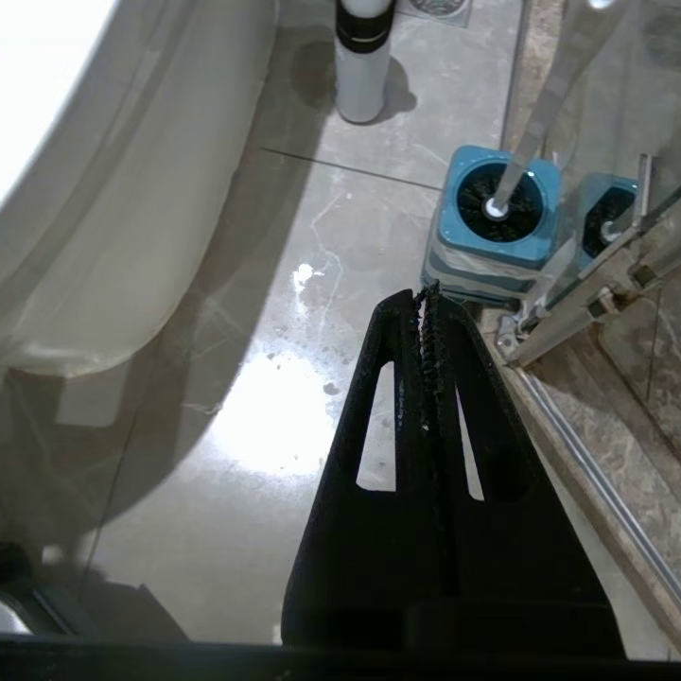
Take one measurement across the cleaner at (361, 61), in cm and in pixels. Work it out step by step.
True size ≈ 5.5 cm
Edges: (334, 59), (388, 63)
Size in pixels = √((388 - 334)² + (63 - 59)²) = 54 px
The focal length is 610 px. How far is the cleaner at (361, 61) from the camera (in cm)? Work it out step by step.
Depth = focal length × true size / size in pixels = 610 × 5.5 / 54 = 62.1 cm
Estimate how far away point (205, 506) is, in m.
0.60
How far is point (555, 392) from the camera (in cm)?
59.5
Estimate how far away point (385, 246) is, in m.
0.68
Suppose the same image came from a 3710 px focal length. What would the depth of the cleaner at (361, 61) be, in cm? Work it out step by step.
Depth = focal length × true size / size in pixels = 3710 × 5.5 / 54 = 377.9 cm
